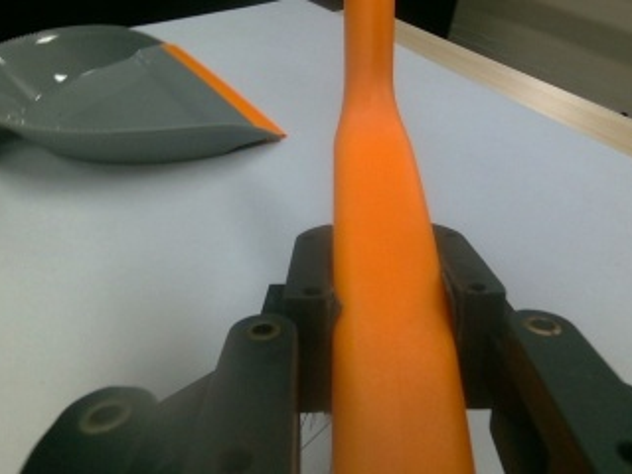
**Question:** What depth would a depth sensor at the camera report for point (x=536, y=358)? A rough figure will do.
**Answer:** 6 centimetres.

**Question:** how far point (x=569, y=137) from point (x=625, y=68)
A rough figure will do.
**Answer:** 111 centimetres.

**Question:** Point (x=324, y=155) and point (x=368, y=447): which one is nearer to the camera?
**Answer:** Point (x=368, y=447).

**Question:** Could you estimate how far point (x=625, y=68) is from the camera? A rough figure will do.
**Answer:** 109 centimetres.

**Question:** From point (x=615, y=87), how far is point (x=536, y=141)? A rough figure will do.
**Answer:** 114 centimetres.

**Question:** which one closer to camera, point (x=536, y=141) or point (x=615, y=87)?
**Answer:** Point (x=536, y=141).

